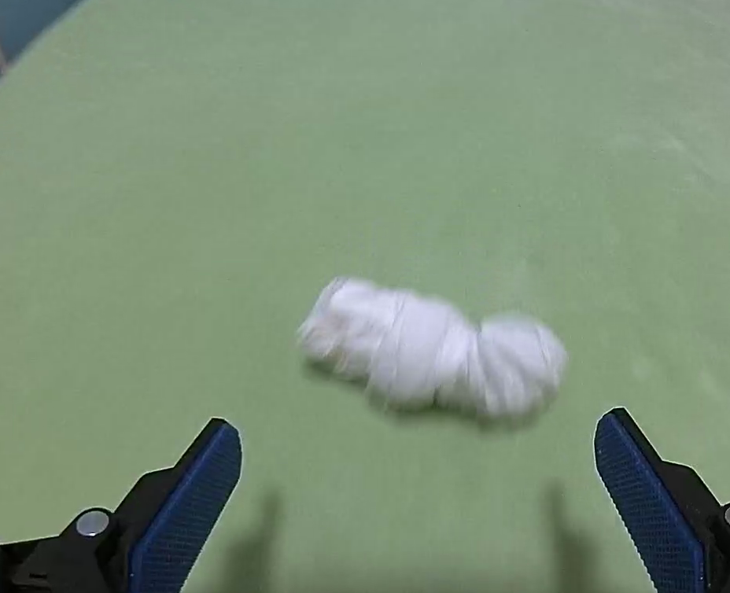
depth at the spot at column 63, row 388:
17.7 cm
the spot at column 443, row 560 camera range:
13.4 cm
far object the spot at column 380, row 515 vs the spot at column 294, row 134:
the spot at column 294, row 134
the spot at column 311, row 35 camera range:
33.6 cm
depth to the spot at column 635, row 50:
31.3 cm
